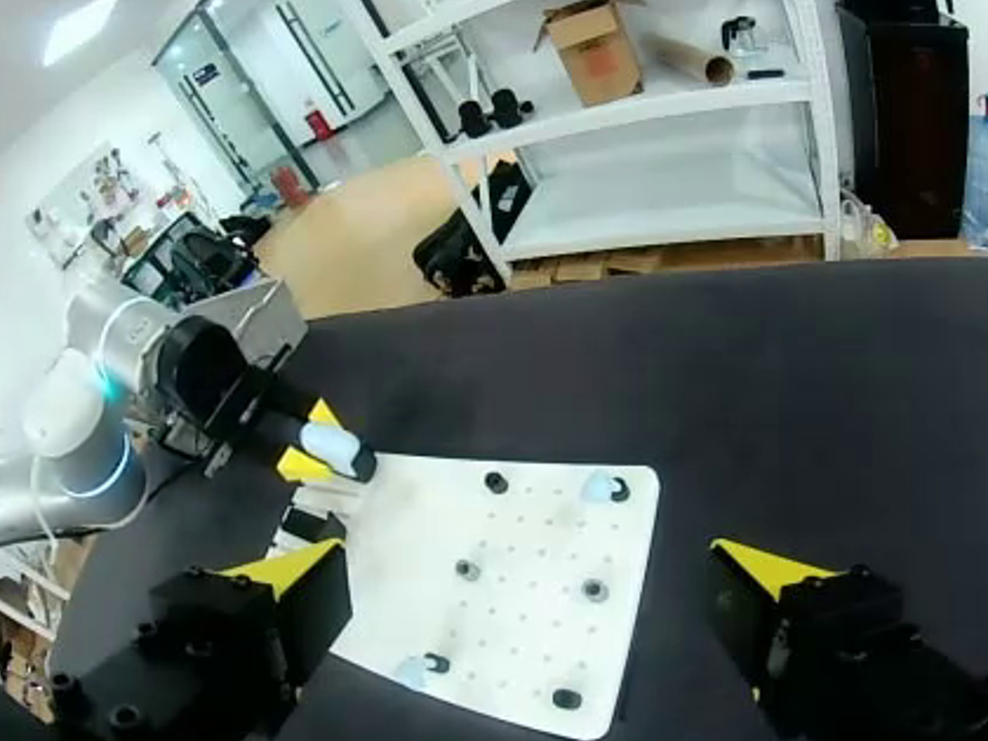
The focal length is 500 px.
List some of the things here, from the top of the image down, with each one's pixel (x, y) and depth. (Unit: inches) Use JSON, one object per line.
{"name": "cardboard tube", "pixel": [713, 69], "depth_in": 40.9}
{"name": "white metal shelf", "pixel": [664, 95], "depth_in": 42.2}
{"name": "white metal shelf", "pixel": [711, 196], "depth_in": 57.2}
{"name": "cardboard box", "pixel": [643, 259], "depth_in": 60.9}
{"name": "black backpack", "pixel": [452, 259], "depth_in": 69.7}
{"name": "cardboard box", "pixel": [584, 266], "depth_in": 64.1}
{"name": "cardboard box", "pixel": [539, 274], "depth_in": 67.4}
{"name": "white pegboard", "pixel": [504, 591], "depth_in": 10.5}

